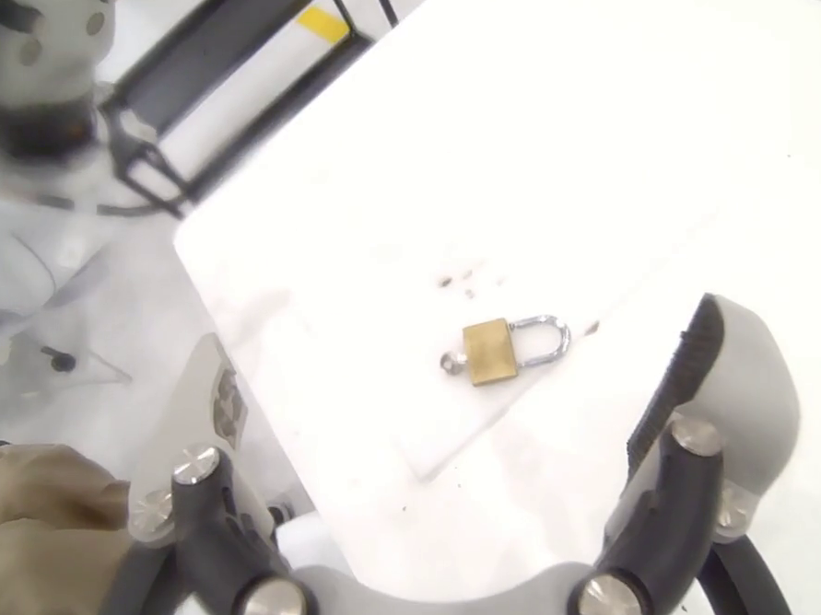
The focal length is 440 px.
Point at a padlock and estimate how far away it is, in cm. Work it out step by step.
Position in the image: (487, 356)
Opposite edges: (440, 364), (569, 332)
Apparent span = sqrt((569 - 440)^2 + (364 - 332)^2) = 133 px
Actual span ≈ 10.0 cm
Depth = focal length * actual span / apparent span = 440 * 10.0 / 133 = 33.1 cm
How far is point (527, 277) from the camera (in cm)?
34.7
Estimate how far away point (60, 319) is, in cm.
141.1
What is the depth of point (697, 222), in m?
0.321
